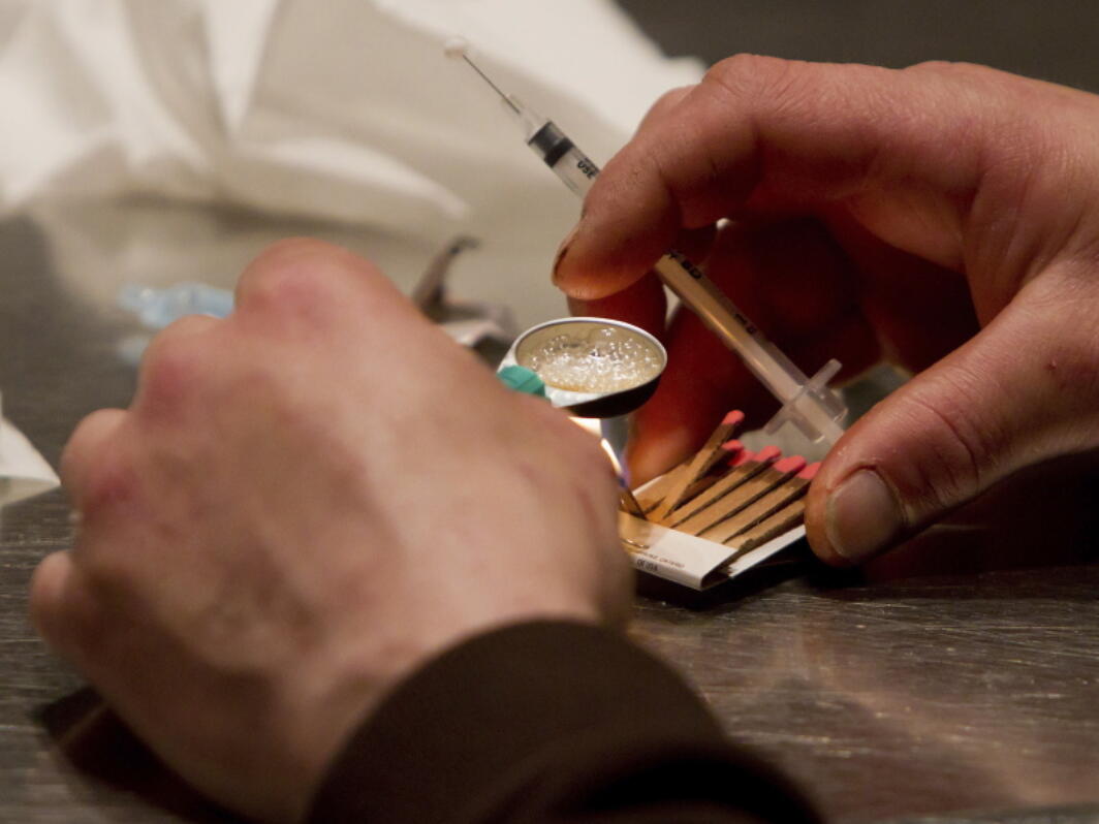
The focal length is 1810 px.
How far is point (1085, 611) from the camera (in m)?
0.360
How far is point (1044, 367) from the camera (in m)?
0.369
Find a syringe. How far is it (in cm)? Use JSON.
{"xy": [695, 289], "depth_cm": 42.5}
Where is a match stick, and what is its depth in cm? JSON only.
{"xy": [741, 497], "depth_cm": 38.4}
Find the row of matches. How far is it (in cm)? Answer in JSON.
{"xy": [731, 492], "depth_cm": 38.9}
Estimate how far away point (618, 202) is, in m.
0.399
